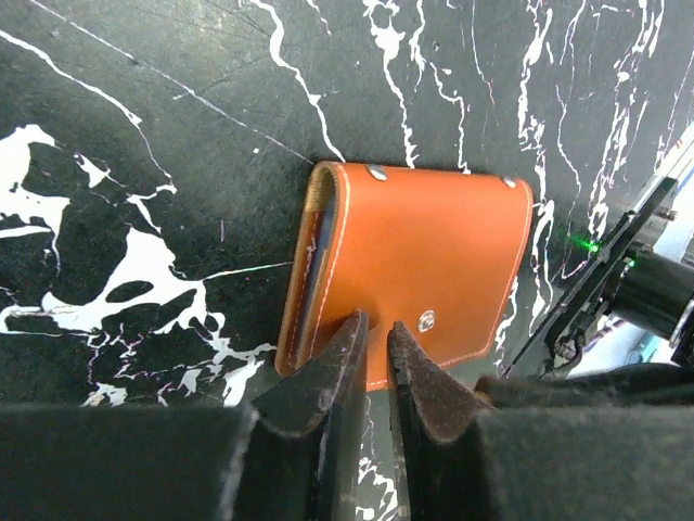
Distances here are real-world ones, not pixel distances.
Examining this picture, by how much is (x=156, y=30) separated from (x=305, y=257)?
2.67 inches

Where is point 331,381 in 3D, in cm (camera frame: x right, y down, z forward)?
(-0.3, 2.3, 9.0)

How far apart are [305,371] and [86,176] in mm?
58

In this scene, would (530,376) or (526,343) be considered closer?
(526,343)

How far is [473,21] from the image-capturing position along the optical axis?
14.9 centimetres

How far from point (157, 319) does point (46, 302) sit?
0.082ft

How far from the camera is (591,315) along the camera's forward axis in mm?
368

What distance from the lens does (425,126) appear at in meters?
0.155

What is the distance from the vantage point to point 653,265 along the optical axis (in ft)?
1.166

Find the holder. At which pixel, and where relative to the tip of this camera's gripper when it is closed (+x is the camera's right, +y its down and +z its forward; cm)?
(418, 244), offset (1.5, -2.4, 0.4)

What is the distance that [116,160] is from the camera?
98mm

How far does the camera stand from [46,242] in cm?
9.5

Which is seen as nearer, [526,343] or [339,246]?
[339,246]

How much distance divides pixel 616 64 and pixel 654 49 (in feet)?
0.164

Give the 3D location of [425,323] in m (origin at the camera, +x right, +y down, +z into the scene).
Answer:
(0.030, 0.024, 0.174)

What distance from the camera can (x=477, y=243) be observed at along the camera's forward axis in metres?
0.175

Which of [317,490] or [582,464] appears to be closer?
[582,464]

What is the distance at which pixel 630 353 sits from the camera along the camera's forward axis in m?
0.568
